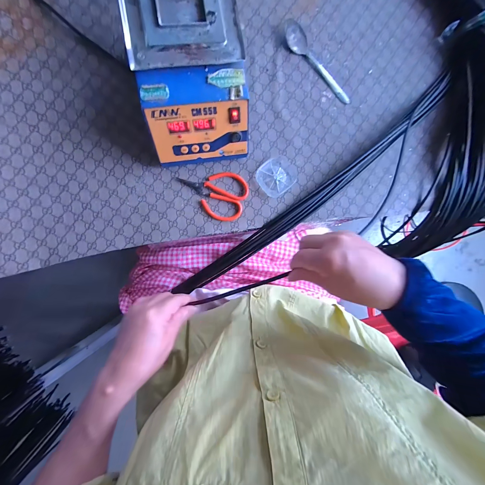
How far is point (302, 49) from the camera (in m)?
0.378
